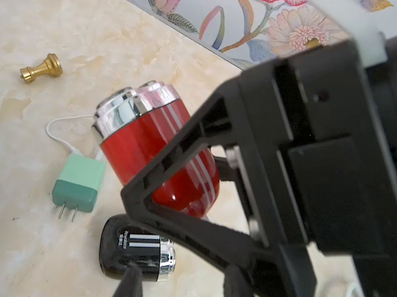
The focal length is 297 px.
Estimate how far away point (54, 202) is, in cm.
29.9
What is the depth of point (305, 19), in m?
0.513
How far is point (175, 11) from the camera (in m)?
0.615
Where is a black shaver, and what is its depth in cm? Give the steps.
Pixel: (137, 253)
Endpoints: (99, 245), (174, 251)
Size in the image = √((174 - 99)² + (251 - 245)²) = 75 px
True size ≈ 6.9 cm
Depth = focal length · true size / size in the image = 297 · 6.9 / 75 = 27.3 cm
